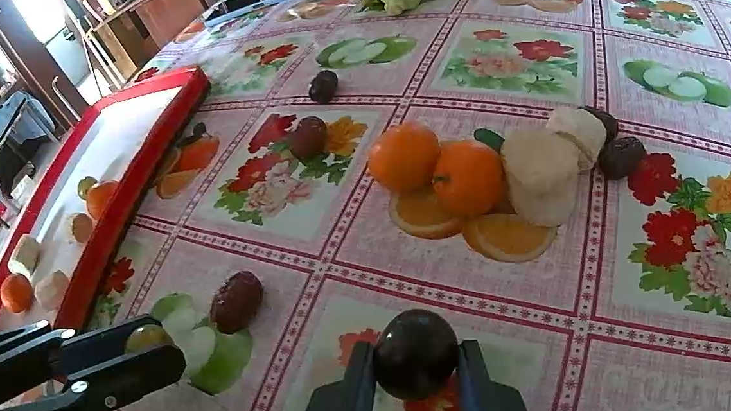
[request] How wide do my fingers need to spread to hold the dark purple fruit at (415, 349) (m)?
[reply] Just about 0.024 m.
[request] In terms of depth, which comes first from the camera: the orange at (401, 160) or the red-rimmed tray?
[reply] Going with the orange.
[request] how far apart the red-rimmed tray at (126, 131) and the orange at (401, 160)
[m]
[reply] 0.341 m
